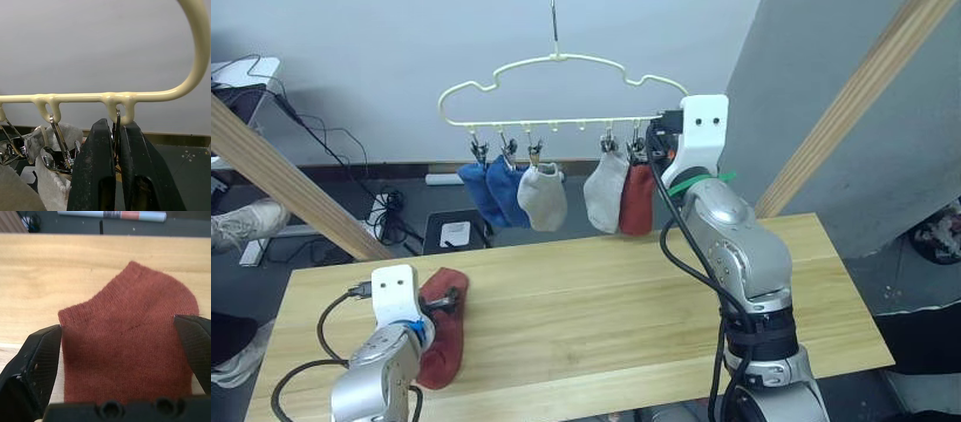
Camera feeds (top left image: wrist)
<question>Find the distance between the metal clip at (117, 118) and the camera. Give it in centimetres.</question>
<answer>Its depth is about 9 centimetres.</answer>
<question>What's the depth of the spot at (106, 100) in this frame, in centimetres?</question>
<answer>It's about 8 centimetres away.</answer>
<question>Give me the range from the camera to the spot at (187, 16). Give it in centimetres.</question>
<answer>The spot at (187, 16) sits about 7 centimetres away.</answer>
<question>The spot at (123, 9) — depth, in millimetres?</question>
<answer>659 millimetres or so.</answer>
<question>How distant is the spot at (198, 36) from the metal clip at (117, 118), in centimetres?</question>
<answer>approx 5 centimetres</answer>
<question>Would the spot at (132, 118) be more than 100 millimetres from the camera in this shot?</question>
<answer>No</answer>
